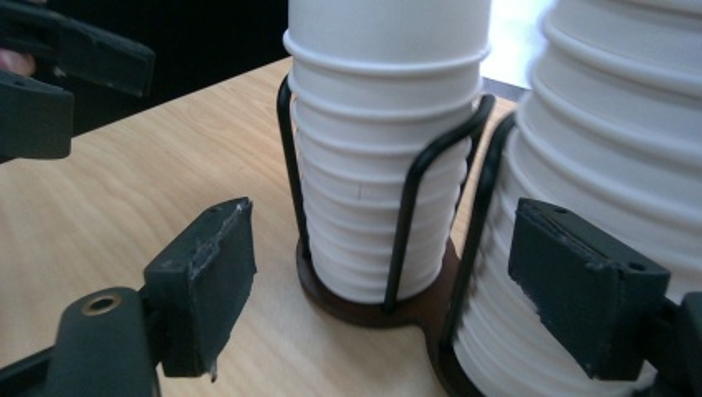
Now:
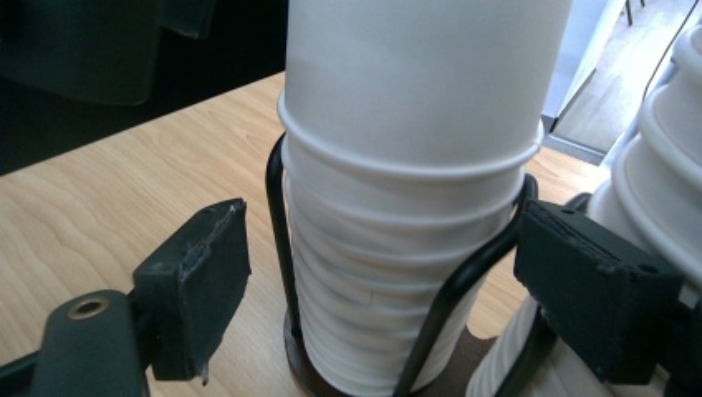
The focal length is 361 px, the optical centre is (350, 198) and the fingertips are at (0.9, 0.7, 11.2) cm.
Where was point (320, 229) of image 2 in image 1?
[317, 132]
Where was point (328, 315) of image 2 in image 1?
[329, 225]
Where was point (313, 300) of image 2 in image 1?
[317, 216]
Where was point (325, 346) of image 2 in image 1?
[328, 251]
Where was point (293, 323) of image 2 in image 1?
[304, 247]
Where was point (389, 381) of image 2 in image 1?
[380, 282]
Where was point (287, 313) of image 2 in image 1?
[298, 241]
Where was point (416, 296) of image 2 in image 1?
[393, 187]
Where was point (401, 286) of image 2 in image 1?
[381, 177]
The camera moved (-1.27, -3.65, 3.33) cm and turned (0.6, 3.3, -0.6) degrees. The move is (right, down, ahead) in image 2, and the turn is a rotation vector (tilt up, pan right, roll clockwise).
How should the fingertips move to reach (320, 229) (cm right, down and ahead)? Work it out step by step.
Match in image 1: (317, 132)
Lens distortion: small
Without the rotation = (317, 132) rotated by (-0.6, -3.3, 0.6) degrees = (297, 135)
Shift in y = 135 − 229 = -94 px
Pixels from centre = 135 − 198 = -63 px
Depth = (focal length × move down − pixels from centre × move ahead) ÷ shift = (361 × (-3.65) − (-63) × 3.33) ÷ (-94) = (-1317.65 − (-209.79)) ÷ (-94) = -1107.86 ÷ (-94) = 11.8 cm
Right of the camera = (x − centre x) × depth ÷ focal length = (320 − 350) × 11.8 ÷ 361 = -1.0 cm
Down from the camera = (y − centre y) × depth ÷ focal length = (229 − 198) × 11.8 ÷ 361 = 1.0 cm
Offset = (right, down, depth) − fingertips = (-1.0, 1.0, 11.8) − (0.9, 0.7, 11.2) = (-1.9, 0.3, 0.6) cm
If I closed now, would that point be between the fingertips? yes
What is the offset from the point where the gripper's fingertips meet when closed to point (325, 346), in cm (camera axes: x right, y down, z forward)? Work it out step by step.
Match in image 1: (328, 251)
Lens distortion: small
Without the rotation = (328, 251) rotated by (-0.6, -3.3, 0.6) degrees = (306, 255)
Shift in y = 255 − 346 = -91 px
Pixels from centre = 255 − 198 = 57 px
Depth = (focal length × move down − pixels from centre × move ahead) ÷ shift = (361 × (-3.65) − 57 × 3.33) ÷ (-91) = (-1317.65 − 189.81) ÷ (-91) = -1507.46 ÷ (-91) = 16.6 cm
Right of the camera = (x − centre x) × depth ÷ focal length = (325 − 350) × 16.6 ÷ 361 = -1.1 cm
Down from the camera = (y − centre y) × depth ÷ focal length = (346 − 198) × 16.6 ÷ 361 = 6.8 cm
Offset = (right, down, depth) − fingertips = (-1.1, 6.8, 16.6) − (0.9, 0.7, 11.2) = (-2.0, 6.1, 5.4) cm
If I closed now, would that point be between the fingertips? no
